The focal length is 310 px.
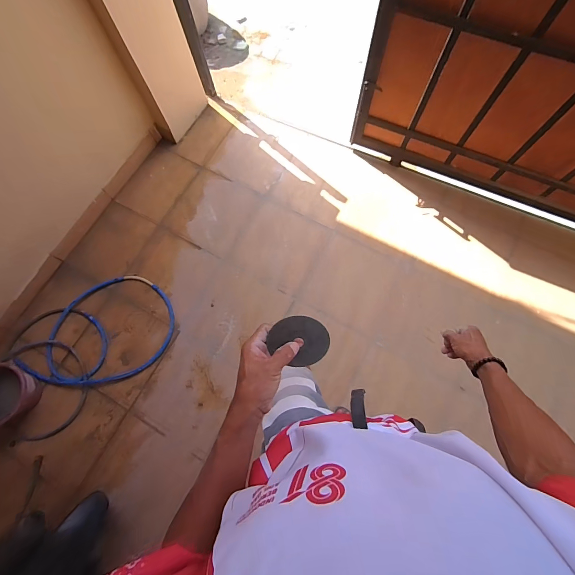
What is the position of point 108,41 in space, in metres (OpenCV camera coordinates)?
(-0.657, -0.901, 1.153)

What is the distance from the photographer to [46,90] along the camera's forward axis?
1141 millimetres

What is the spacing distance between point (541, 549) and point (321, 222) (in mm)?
1410

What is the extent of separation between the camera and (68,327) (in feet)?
4.570

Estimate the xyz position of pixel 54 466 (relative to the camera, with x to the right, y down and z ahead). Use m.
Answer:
(-0.951, 0.731, 1.286)

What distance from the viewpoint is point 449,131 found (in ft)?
4.391

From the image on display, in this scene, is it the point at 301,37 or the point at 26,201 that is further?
the point at 301,37

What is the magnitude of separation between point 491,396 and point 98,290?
5.065 feet

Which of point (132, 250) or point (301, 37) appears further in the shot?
point (301, 37)

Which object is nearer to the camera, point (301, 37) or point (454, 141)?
point (454, 141)

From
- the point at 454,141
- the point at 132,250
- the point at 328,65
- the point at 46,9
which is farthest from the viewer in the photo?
the point at 328,65

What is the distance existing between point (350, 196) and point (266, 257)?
1.676 ft

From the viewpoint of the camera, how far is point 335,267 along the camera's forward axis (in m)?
1.450

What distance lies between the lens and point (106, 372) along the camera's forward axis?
4.392 feet

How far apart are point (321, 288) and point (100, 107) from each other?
119.9 cm

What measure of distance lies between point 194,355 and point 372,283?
853 mm

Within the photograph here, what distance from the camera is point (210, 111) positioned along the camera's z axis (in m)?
1.686

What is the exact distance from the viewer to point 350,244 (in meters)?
1.471

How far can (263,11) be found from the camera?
2073 mm

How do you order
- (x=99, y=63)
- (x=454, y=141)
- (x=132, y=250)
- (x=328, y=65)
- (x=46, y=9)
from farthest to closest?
(x=328, y=65) > (x=132, y=250) > (x=454, y=141) > (x=99, y=63) > (x=46, y=9)

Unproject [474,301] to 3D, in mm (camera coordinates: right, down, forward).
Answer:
(824, 61, 1385)

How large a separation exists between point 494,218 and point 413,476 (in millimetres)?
1598

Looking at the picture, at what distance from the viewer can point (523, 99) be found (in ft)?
3.809
